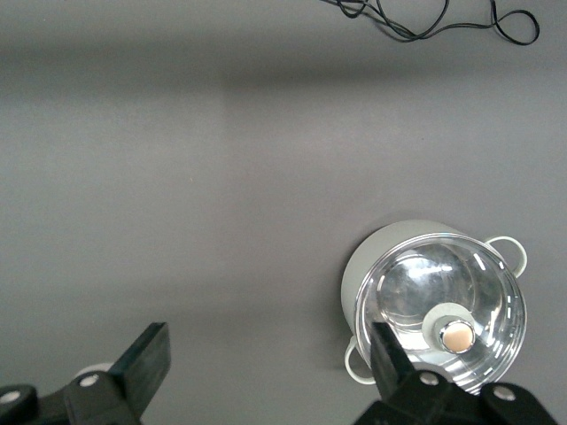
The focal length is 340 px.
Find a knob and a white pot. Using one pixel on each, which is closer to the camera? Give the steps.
Knob: pixel (457, 335), depth ≈ 42.2 cm
White pot: pixel (371, 266), depth ≈ 49.0 cm
Comparison: 42.2 < 49.0
Closer to the camera: knob
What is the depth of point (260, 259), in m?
0.613
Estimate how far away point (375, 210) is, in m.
0.601
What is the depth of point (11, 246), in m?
0.613
